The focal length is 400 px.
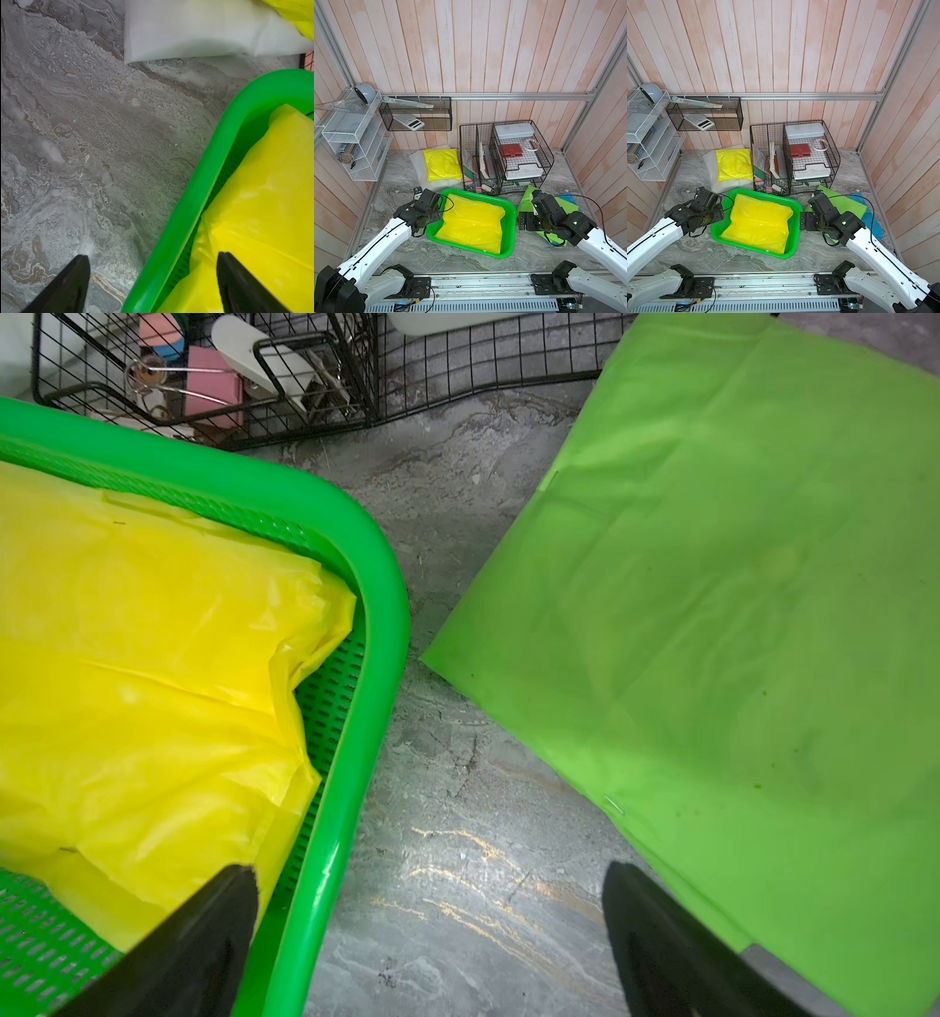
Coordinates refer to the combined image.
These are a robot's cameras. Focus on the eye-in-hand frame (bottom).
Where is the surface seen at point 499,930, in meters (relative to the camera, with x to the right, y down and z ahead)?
(0.016, 0.145, 0.233)

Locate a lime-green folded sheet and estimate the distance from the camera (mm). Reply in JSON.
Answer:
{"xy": [746, 617], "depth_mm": 182}

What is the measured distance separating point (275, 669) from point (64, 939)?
0.550 ft

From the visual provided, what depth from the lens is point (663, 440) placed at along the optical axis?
7.76 inches

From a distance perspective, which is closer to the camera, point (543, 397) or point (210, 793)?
point (210, 793)

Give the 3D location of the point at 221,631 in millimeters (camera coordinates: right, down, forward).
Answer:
(-119, -15, 179)

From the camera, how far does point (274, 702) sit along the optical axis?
0.577 ft

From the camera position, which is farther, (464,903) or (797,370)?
(464,903)

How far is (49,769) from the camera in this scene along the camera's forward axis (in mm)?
181

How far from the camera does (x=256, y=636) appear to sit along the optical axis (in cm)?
17.8

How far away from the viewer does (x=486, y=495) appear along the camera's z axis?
0.823 ft

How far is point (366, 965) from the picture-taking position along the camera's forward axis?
0.239 m

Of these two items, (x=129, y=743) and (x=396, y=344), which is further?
(x=396, y=344)

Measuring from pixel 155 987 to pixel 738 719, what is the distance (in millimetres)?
207

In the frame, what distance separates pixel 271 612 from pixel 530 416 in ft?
0.636

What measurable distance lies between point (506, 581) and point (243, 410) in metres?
0.216

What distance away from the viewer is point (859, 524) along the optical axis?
0.174 meters

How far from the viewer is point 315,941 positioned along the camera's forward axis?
0.148 metres
